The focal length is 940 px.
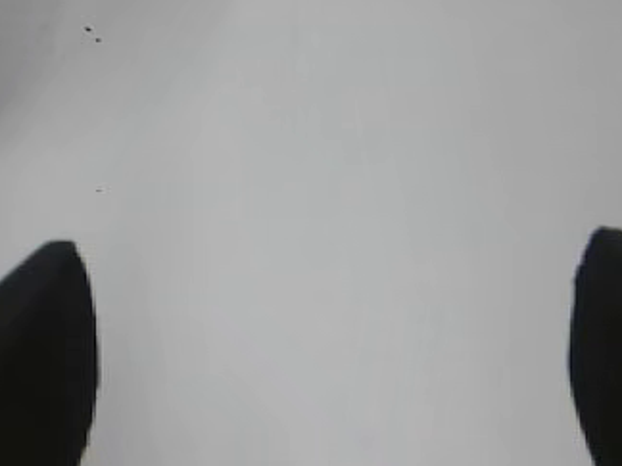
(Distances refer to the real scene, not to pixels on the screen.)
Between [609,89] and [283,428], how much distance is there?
215 millimetres

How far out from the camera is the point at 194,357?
0.37m

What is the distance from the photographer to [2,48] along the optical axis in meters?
0.46

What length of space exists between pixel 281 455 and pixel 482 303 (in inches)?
3.78

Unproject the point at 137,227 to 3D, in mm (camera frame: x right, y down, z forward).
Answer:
(-73, -3, 402)

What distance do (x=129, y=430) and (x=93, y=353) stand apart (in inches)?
9.52

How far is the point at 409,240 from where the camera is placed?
15.37 inches

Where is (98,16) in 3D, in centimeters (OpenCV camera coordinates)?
(-10.8, -11.0, 47.3)

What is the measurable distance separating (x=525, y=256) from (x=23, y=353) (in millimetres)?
307

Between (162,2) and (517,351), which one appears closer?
(517,351)

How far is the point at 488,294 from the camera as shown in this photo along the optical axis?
0.37 meters

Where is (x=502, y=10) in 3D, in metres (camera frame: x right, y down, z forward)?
(0.096, -0.111, 0.460)

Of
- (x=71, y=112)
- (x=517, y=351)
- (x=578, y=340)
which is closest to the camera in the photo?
(x=578, y=340)

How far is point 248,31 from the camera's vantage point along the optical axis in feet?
1.51

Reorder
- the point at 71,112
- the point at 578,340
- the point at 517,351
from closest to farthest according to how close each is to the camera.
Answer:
the point at 578,340
the point at 517,351
the point at 71,112

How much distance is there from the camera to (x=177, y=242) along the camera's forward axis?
0.40 meters

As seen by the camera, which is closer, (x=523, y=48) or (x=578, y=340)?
(x=578, y=340)

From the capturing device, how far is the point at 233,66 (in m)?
0.45

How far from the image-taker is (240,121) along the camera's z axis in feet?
1.41

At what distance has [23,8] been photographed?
48.0 cm

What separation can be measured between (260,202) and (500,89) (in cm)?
12.5

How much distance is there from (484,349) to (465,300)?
22mm

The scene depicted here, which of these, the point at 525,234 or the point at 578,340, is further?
the point at 525,234
